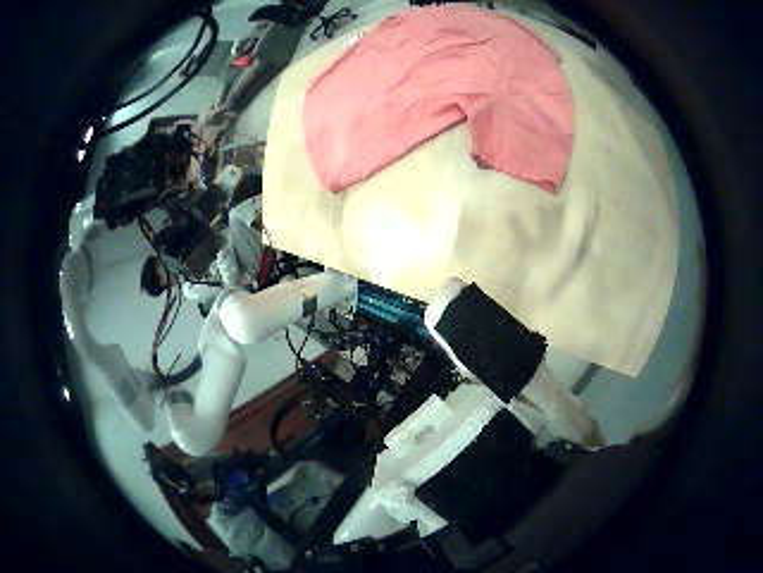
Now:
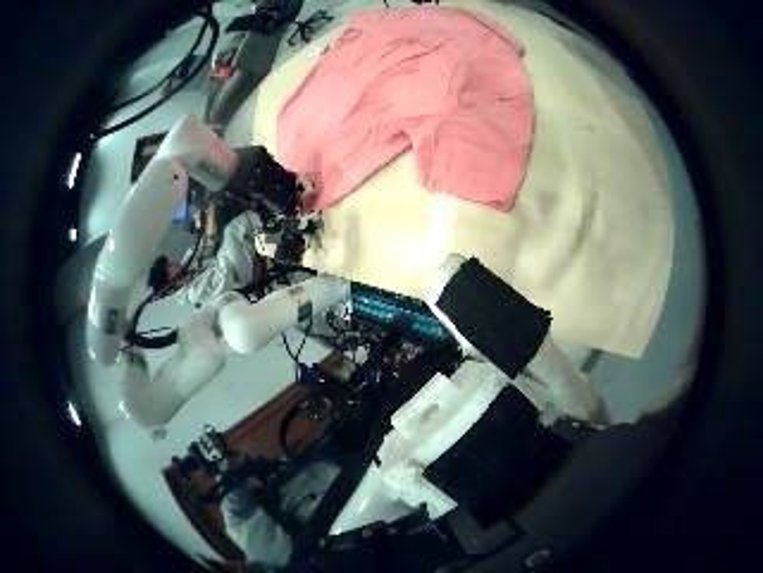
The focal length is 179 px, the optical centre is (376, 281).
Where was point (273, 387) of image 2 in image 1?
[266, 381]
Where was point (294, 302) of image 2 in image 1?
[299, 295]
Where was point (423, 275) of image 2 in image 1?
[433, 279]
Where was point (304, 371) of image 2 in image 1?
[306, 369]
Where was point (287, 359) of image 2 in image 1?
[286, 352]
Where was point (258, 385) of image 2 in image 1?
[252, 377]
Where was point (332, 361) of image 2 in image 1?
[328, 359]
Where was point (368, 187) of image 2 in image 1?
[384, 186]
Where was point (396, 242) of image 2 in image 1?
[409, 243]
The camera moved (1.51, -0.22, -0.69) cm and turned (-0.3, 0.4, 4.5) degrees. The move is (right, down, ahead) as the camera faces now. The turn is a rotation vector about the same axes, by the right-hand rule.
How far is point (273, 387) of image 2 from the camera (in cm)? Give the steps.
Same point in image 1: (266, 381)
Lens distortion: too large to triangulate
Depth by eye ≈ 132.3 cm
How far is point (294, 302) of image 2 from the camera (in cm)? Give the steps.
Same point in image 1: (299, 295)
Lens distortion: small
With the camera's turn undone = (299, 295) rotated by (0.3, -0.4, -4.5) degrees = (299, 300)
Disparity in x = 299 - 294 = 5 px, too small to triangulate
Depth by eye ≈ 38.6 cm
